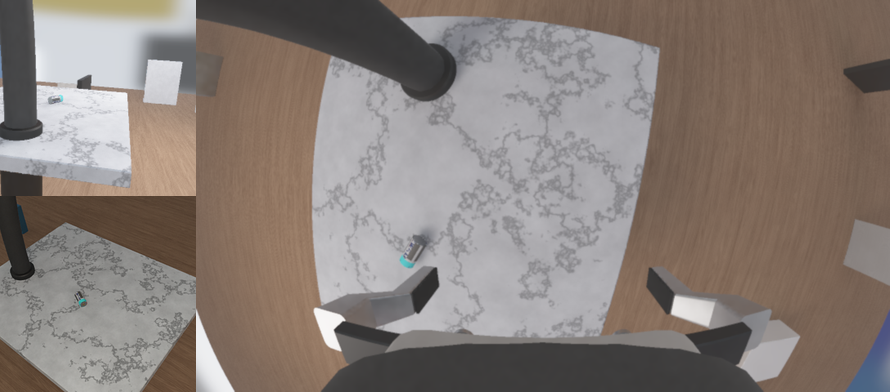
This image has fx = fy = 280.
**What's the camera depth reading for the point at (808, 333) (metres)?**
~1.129 m.

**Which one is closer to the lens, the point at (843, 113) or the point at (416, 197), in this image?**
The point at (416, 197).

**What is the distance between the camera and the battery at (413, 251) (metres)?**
~0.383 m.

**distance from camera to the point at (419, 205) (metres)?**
~0.399 m.

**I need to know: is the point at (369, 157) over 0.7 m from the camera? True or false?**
False.

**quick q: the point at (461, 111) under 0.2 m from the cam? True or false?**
False.

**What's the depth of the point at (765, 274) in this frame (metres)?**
~1.067 m.

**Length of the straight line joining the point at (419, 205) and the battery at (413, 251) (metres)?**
~0.071 m.

